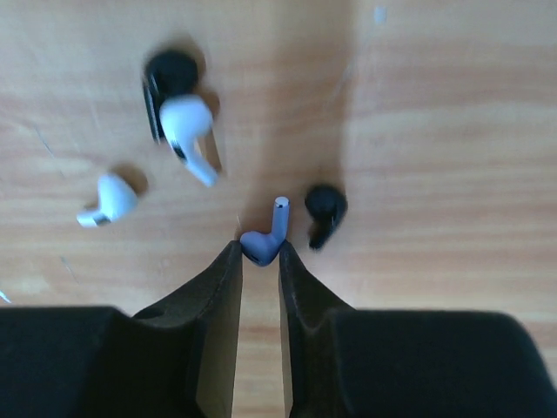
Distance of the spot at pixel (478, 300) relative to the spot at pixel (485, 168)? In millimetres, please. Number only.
75
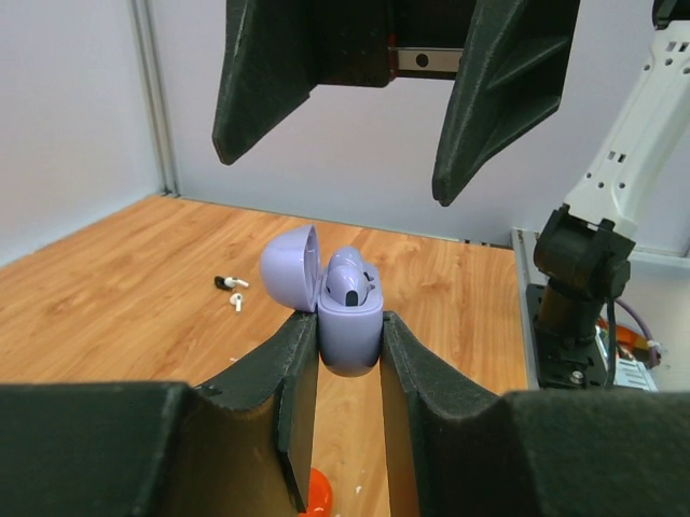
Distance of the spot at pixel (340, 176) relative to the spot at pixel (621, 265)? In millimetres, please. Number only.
537
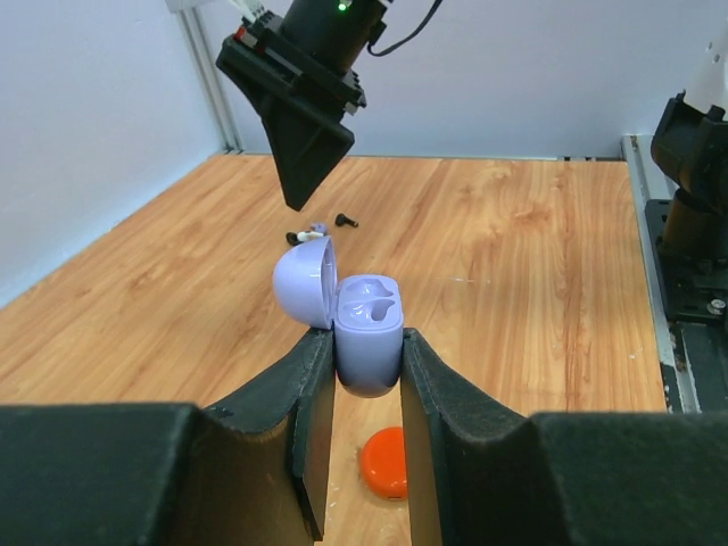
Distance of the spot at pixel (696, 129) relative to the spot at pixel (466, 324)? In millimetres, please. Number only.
243
